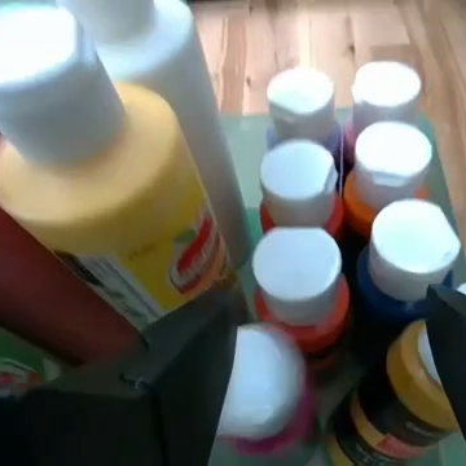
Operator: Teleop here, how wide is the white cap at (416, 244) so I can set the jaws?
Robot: About 2.6 centimetres.
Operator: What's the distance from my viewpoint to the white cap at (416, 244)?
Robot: About 12.7 centimetres.
